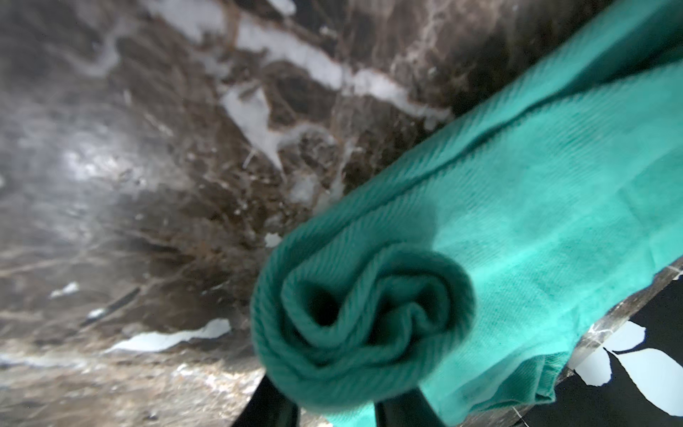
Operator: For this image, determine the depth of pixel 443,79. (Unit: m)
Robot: 0.067
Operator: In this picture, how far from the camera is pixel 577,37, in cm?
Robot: 6.6
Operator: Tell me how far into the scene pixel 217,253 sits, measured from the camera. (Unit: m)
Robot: 0.066
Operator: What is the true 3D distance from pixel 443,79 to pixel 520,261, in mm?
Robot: 81
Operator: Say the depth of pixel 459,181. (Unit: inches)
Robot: 2.8
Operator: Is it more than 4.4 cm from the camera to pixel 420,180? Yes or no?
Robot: yes
